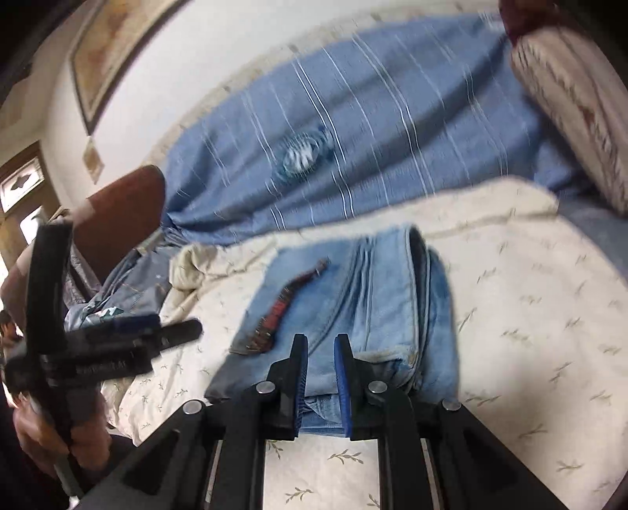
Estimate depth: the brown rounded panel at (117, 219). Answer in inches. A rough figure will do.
30
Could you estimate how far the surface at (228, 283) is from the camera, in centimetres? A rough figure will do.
51
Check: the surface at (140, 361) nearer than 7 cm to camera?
no
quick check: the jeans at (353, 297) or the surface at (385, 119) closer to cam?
jeans at (353, 297)
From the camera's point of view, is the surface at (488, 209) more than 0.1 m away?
yes
